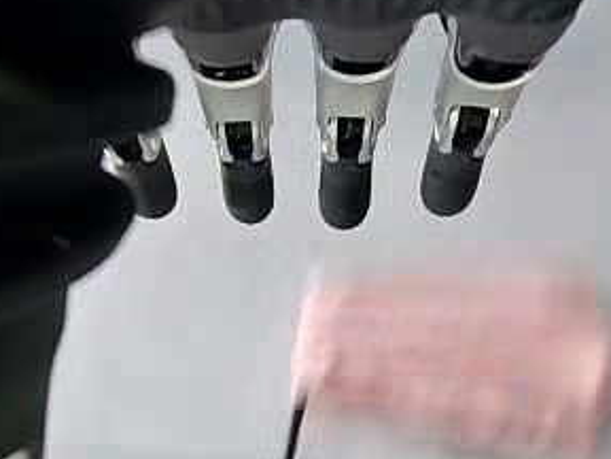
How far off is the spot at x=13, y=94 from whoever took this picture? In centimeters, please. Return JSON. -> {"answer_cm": 6.1}
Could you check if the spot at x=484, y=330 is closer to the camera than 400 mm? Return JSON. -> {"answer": false}
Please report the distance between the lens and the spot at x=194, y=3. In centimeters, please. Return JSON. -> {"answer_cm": 7.6}
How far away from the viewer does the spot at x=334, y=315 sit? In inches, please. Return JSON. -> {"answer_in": 34.8}
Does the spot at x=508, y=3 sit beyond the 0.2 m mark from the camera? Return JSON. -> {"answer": false}
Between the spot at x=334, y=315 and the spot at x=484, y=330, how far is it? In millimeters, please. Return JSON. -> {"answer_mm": 193}
